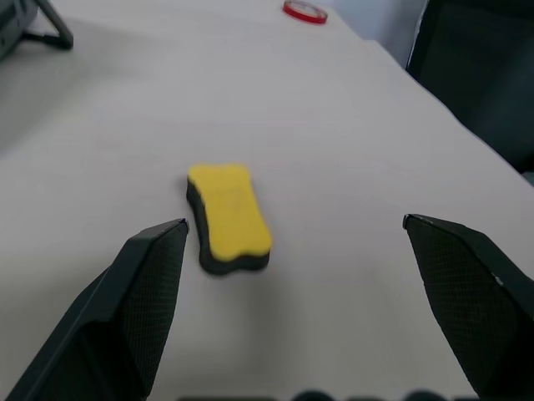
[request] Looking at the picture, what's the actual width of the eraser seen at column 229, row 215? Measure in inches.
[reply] 1.4 in.
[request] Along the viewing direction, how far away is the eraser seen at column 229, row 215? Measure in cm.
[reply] 17.3 cm.
